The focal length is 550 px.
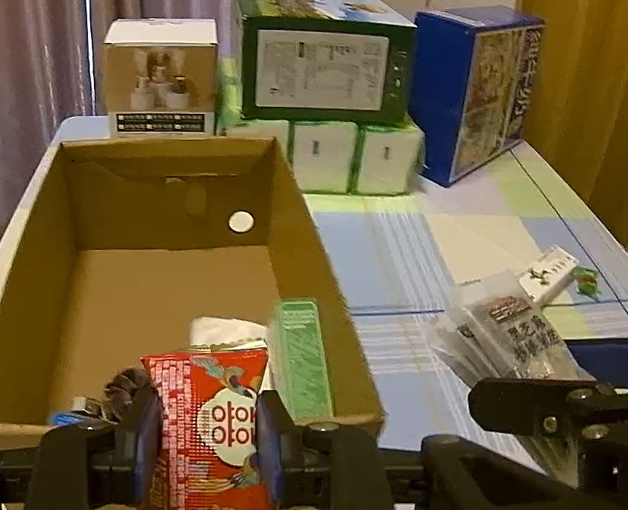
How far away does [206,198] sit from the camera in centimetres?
54.6

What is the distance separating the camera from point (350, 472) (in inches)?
3.45

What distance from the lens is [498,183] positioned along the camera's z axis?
0.798m

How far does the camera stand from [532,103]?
0.951m

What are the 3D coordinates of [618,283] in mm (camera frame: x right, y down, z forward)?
(396, 33, 636)

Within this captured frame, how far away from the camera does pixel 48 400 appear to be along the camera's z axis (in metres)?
0.387

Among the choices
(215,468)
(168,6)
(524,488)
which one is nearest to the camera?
(524,488)

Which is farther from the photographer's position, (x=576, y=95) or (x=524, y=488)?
(x=576, y=95)

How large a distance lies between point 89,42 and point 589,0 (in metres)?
1.336

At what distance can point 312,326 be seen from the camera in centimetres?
37.7

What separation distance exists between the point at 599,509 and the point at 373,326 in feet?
1.512

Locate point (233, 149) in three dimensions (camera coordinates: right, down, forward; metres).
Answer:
(-0.076, -0.102, 0.521)

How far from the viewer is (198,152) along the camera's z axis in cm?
51.4

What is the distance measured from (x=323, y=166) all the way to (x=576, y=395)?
56.4 cm

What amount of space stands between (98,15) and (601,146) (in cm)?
135.1

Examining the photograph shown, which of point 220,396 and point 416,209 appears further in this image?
point 416,209

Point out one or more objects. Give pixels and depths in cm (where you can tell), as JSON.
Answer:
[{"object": "open cardboard box", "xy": [18, 317], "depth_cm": 33.4}, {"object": "green flat pack", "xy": [301, 360], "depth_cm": 36.1}, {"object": "red snack packet", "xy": [209, 442], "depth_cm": 14.3}, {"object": "dark crumpled wrapper", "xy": [122, 386]}]

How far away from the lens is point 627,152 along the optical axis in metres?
1.081
